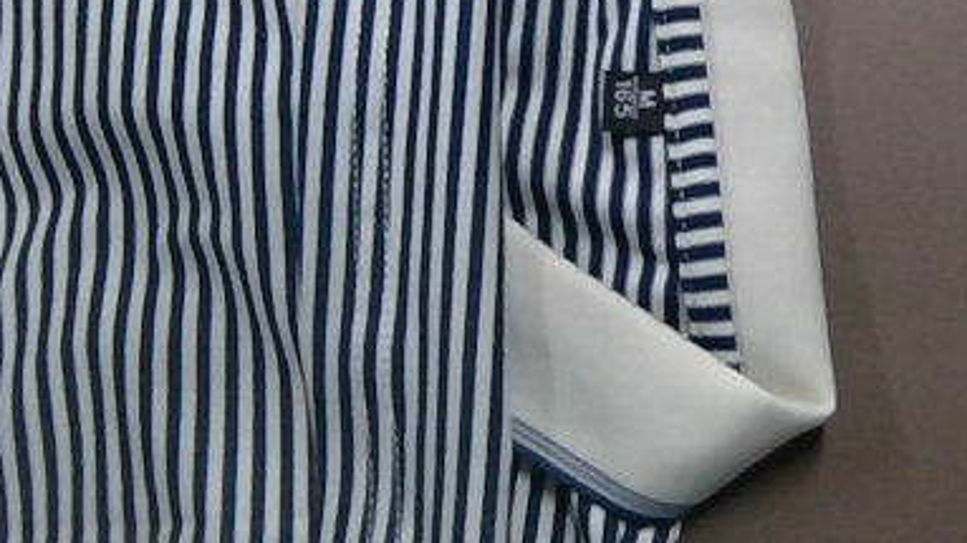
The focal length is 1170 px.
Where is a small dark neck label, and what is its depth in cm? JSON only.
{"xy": [634, 97], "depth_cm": 25.7}
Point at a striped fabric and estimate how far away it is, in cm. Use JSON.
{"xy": [213, 97], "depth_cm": 26.6}
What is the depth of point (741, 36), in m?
0.258
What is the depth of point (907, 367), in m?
0.249
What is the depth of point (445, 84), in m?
0.253
